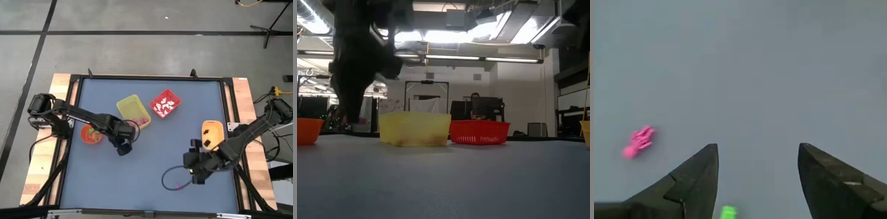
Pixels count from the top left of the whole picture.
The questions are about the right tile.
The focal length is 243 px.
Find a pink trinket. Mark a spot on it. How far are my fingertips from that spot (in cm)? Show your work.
Where the fingertips would meet: at (762, 157), depth ~ 10.9 cm
Pink trinket: at (639, 142), depth ~ 22.3 cm
Forward = object depth - fingertip depth = 22.3 - 10.9 = 11.4 cm
Right of the fingertips ~ -10.2 cm
Down from the fingertips ~ 0.6 cm
Distance = sqrt(forward**2 + right**2 + down**2) = sqrt(11.4**2 + (-10.2)**2 + 0.6**2) = 15.3 cm
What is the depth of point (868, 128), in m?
0.244
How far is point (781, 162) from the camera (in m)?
0.236
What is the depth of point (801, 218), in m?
0.228
